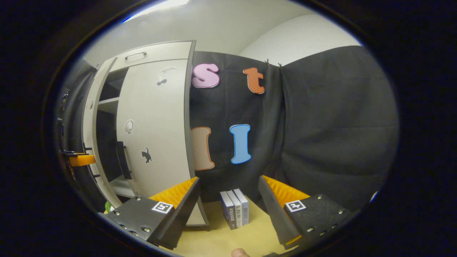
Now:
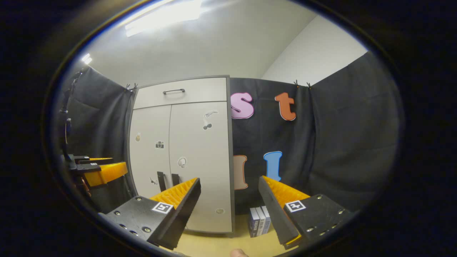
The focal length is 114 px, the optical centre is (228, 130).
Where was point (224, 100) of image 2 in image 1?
[185, 58]
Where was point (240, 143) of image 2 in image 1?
[204, 114]
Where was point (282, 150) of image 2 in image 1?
[250, 124]
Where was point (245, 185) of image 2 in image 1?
[212, 164]
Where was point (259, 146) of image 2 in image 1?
[224, 117]
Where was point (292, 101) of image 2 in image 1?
[261, 76]
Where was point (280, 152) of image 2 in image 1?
[247, 126]
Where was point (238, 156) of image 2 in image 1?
[201, 128]
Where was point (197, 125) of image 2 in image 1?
[151, 82]
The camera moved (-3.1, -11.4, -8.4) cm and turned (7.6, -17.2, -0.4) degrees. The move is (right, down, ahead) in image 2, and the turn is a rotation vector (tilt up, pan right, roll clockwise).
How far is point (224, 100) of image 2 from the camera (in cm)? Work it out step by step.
Same point in image 1: (185, 58)
Lens distortion: too large to triangulate
Depth by eye ≈ 49.4 cm
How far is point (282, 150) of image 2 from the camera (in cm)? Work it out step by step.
Same point in image 1: (250, 124)
Lens distortion: too large to triangulate
Depth by eye ≈ 78.6 cm
